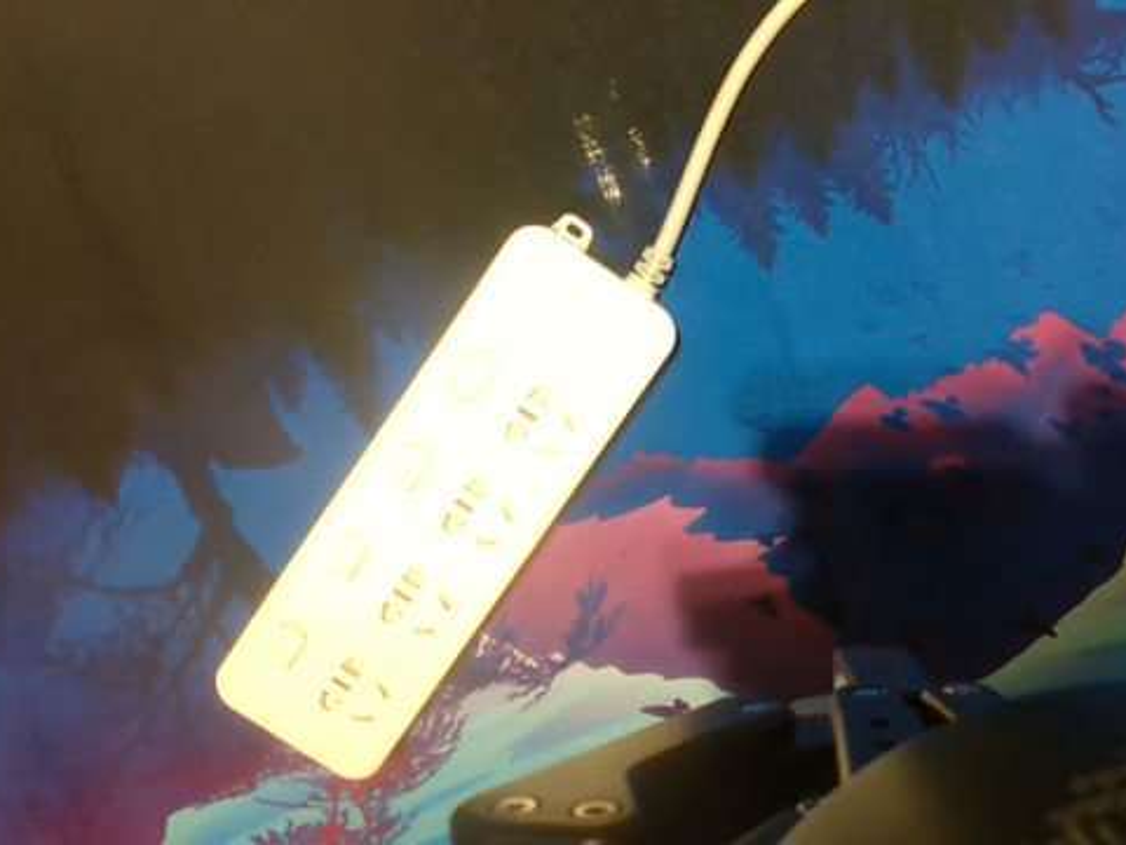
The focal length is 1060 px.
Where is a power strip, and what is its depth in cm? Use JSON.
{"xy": [554, 348], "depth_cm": 40.1}
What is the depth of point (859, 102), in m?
0.41
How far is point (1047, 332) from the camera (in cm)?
42.0
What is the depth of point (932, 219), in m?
0.41
